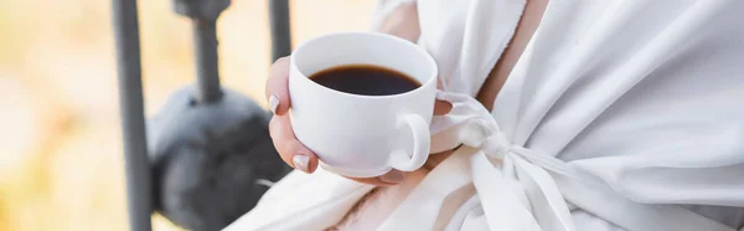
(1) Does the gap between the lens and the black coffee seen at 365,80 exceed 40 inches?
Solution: no
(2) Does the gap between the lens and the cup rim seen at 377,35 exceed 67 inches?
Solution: no
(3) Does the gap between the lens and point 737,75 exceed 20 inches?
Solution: yes
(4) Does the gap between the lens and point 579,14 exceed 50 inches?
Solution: no
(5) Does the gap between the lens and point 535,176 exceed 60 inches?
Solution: no
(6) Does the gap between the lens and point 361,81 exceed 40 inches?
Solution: no
